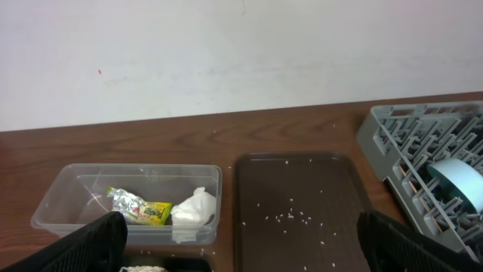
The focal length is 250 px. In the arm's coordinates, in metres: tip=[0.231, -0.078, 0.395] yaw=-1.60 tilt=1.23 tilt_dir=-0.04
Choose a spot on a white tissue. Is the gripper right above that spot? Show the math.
White tissue: at (192, 214)
Spot straight below the gripper: below the image
Offset right in the image ≈ -0.088 m
Offset up in the image ≈ 0.192 m
Image right, in the arm's axes = (cos(yaw), sin(yaw)) = (cos(-1.60), sin(-1.60)) = (-0.029, -1.000)
Image up, in the arm's axes = (-sin(yaw), cos(yaw)) = (1.000, -0.029)
Move = offset right × image right + offset up × image up = -0.088 × (-0.029, -1.000) + 0.192 × (1.000, -0.029) = (0.195, 0.082) m
Goal = tip + move = (0.231, -0.078) + (0.195, 0.082) = (0.426, 0.004) m
Length of the move = √(0.195² + 0.082²) = 0.212 m
Lined up (within 0.02 m)? 0.212 ≥ 0.02, so no
